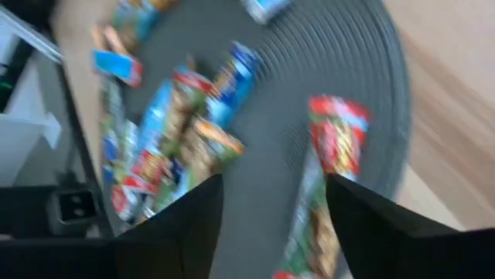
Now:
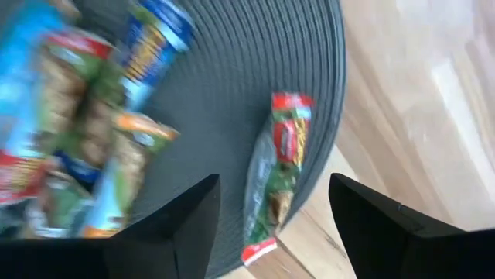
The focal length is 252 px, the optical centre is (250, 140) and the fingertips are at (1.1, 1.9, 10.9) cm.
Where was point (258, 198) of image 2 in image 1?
[301, 214]
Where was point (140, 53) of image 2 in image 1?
[218, 79]
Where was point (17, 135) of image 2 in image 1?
[152, 138]
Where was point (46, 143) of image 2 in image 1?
[165, 146]
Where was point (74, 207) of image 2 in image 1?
[167, 198]
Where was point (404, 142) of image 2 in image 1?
out of view
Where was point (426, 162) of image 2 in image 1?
out of view
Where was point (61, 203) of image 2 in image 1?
[163, 194]
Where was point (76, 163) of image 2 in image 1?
[177, 166]
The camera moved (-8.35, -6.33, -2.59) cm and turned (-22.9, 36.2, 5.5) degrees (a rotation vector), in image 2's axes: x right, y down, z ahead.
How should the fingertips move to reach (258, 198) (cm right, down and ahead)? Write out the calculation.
Same point in image 1: (301, 214)
Lens distortion: small
Corrected for the turn = (301, 214) rotated by (22.9, -36.2, -5.5) degrees = (135, 112)
Parallax in x = 135 - 258 = -123 px
Pixels from centre = 135 - 250 = -115 px
Depth = (focal length · move right - pixels from centre · move ahead) / parallax = (252 · (-8.35) - (-115) · (-2.59)) / (-123) = (-2104.2 - 297.85) / (-123) = -2402.05 / (-123) = 19.5 cm
Right of the camera = (x - centre x) · depth / focal length = (258 - 250) · 19.5 / 252 = 0.6 cm
Down from the camera = (y - centre y) · depth / focal length = (198 - 140) · 19.5 / 252 = 4.5 cm
Offset = (right, down, depth) - fingertips = (0.6, 4.5, 19.5) - (1.1, 1.9, 10.9) = (-0.5, 2.6, 8.6) cm
Is that point where the fingertips would close? no
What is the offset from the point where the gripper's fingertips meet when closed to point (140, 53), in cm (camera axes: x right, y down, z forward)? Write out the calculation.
Same point in image 1: (218, 79)
Lens distortion: small
Corrected for the turn = (218, 79) rotated by (22.9, -36.2, -5.5) degrees = (-54, -95)
Parallax in x = -54 - 140 = -194 px
Pixels from centre = -54 - 250 = -304 px
Depth = (focal length · move right - pixels from centre · move ahead) / parallax = (252 · (-8.35) - (-304) · (-2.59)) / (-194) = (-2104.2 - 787.36) / (-194) = -2891.56 / (-194) = 14.9 cm
Right of the camera = (x - centre x) · depth / focal length = (140 - 250) · 14.9 / 252 = -6.5 cm
Down from the camera = (y - centre y) · depth / focal length = (53 - 140) · 14.9 / 252 = -5.1 cm
Offset = (right, down, depth) - fingertips = (-6.5, -5.1, 14.9) - (1.1, 1.9, 10.9) = (-7.6, -7.0, 4.0) cm
Is that point where the fingertips would close? no
